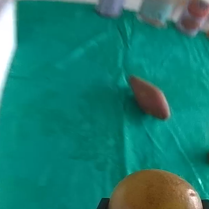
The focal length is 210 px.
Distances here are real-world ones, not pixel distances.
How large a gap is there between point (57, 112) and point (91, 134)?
0.191 ft

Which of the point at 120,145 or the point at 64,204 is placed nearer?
the point at 64,204

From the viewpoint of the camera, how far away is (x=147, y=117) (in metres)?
0.314

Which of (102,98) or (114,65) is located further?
(114,65)

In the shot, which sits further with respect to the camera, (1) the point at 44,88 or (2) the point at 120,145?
(1) the point at 44,88

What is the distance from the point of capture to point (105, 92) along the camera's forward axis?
32.9 cm

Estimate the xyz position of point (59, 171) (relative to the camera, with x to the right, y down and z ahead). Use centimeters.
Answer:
(-5.5, 7.6, 24.0)

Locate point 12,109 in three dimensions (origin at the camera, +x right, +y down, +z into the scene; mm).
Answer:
(-132, 1, 282)

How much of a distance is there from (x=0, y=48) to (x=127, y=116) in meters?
0.218

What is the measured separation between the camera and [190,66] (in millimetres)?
426

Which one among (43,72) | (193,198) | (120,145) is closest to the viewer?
(193,198)

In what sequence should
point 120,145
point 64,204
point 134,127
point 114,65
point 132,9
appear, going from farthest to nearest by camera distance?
point 132,9 → point 114,65 → point 134,127 → point 120,145 → point 64,204

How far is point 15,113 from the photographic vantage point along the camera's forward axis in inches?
11.00

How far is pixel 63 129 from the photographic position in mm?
276

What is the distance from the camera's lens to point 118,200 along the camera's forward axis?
89mm

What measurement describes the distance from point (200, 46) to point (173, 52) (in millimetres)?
114

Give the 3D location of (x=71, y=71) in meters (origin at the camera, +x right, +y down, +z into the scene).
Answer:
(-0.055, -0.055, 0.345)

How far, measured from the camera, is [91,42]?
40.6cm

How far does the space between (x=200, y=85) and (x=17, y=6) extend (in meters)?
0.473

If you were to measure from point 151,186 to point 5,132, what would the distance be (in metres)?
0.231

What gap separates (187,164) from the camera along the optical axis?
0.273 metres

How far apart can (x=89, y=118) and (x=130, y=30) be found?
0.263 m

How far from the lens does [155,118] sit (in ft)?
1.033
